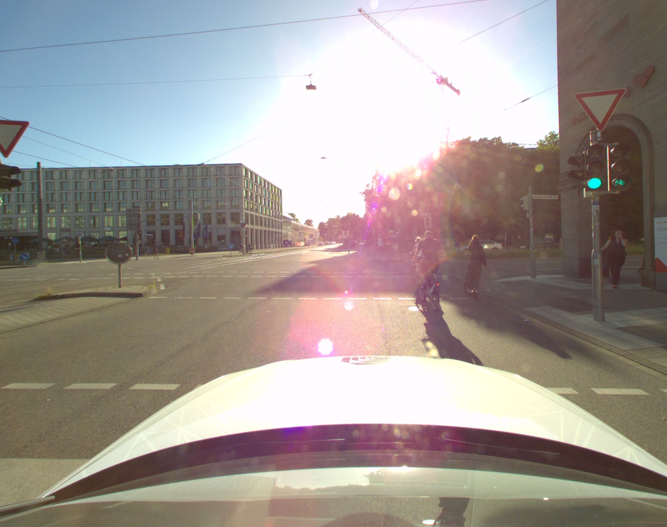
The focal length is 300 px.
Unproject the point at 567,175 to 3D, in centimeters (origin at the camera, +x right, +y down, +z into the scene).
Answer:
(464, -172, 538)

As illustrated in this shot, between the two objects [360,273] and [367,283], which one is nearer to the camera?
[367,283]

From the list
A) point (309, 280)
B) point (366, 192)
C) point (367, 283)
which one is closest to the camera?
point (367, 283)

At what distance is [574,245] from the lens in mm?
9777

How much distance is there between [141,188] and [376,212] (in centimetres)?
7011

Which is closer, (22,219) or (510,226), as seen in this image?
(510,226)

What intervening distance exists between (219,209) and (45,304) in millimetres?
78596

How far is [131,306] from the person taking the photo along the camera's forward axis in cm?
783

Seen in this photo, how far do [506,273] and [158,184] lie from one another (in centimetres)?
9126

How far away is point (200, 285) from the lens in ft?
36.6

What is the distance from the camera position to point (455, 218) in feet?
126

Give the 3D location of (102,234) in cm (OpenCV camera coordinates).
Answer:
(-6082, -795, 8569)

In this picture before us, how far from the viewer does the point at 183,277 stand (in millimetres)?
14007

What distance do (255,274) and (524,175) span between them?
37483mm

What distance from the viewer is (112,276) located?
15695mm

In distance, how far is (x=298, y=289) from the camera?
9.96 m

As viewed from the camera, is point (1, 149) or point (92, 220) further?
point (92, 220)

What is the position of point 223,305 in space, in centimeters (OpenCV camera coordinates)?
(-263, 99, 768)

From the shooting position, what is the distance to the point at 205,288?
34.0 feet

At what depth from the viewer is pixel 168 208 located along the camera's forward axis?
3279 inches

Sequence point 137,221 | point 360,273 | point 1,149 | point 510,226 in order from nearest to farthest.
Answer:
point 1,149 → point 360,273 → point 510,226 → point 137,221

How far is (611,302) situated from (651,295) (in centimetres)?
117

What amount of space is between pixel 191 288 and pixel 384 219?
34.3 metres
